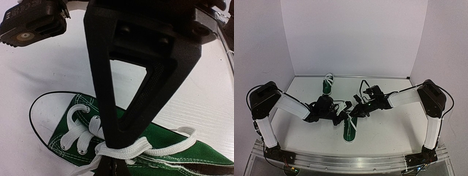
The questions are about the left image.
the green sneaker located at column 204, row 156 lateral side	right
